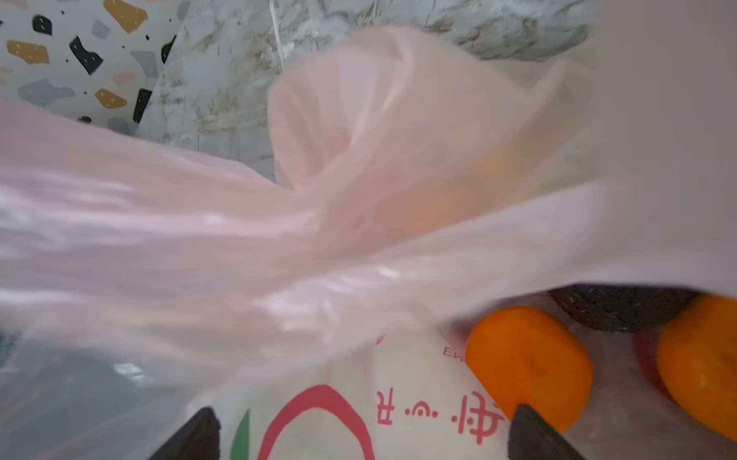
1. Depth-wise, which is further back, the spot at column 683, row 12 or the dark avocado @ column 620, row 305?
The spot at column 683, row 12
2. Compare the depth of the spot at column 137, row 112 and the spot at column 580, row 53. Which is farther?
The spot at column 137, row 112
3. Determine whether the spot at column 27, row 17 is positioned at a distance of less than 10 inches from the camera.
Nope
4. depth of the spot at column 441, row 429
6.6 inches
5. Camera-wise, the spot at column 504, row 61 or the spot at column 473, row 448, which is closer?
The spot at column 473, row 448
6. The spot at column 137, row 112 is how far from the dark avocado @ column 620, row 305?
27.1 inches
